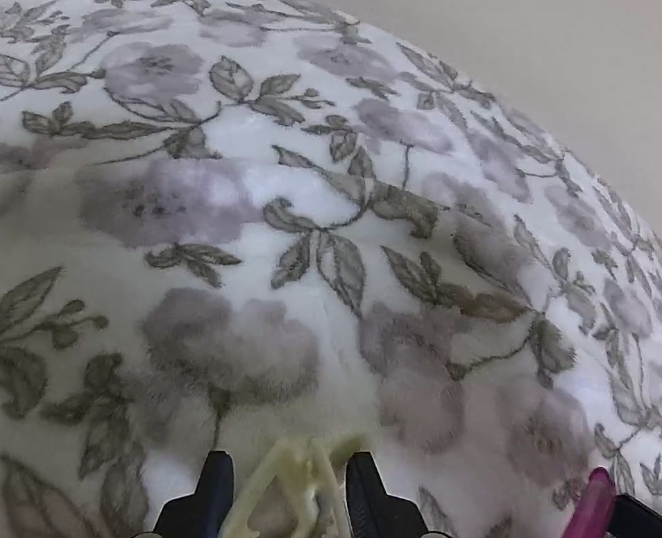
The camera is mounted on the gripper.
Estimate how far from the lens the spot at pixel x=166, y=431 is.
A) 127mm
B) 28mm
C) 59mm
A
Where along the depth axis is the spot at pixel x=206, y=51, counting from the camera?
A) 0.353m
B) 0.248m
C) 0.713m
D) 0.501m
B
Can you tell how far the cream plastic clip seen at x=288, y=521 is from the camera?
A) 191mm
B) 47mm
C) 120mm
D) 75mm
C
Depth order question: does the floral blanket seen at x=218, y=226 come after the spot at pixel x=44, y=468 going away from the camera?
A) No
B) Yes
B
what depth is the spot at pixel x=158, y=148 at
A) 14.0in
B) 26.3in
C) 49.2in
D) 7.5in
D
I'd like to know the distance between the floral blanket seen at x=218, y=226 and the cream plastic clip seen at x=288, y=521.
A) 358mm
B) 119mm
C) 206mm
B
